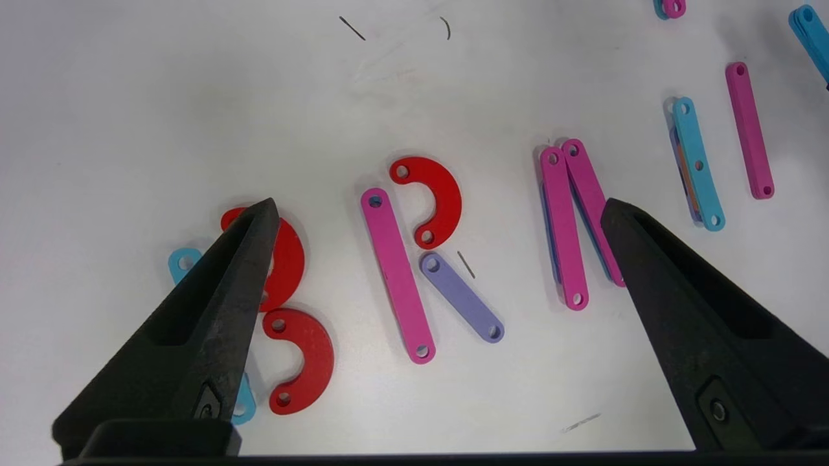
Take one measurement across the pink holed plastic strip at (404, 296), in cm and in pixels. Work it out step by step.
True size: about 13.1 cm
Edges: (370, 189), (425, 362)
Apparent size = sqrt((425 - 370)^2 + (362 - 189)^2) = 182 px
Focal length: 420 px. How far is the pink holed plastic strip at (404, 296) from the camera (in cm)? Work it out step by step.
Depth = focal length * true size / apparent size = 420 * 13.1 / 182 = 30.2 cm
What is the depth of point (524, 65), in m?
0.330
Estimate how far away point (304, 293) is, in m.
0.290
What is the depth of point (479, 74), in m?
0.321
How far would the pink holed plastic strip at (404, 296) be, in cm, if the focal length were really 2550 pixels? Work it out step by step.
Depth = focal length * true size / apparent size = 2550 * 13.1 / 182 = 183.5 cm
